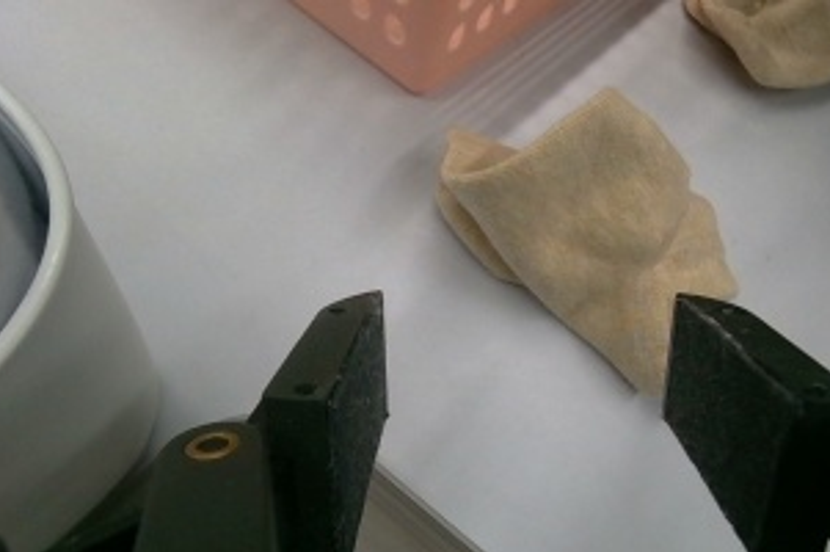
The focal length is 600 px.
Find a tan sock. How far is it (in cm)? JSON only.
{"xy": [577, 213], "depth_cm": 16.3}
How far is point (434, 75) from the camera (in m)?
0.203
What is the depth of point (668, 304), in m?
0.169
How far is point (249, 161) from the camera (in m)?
0.186
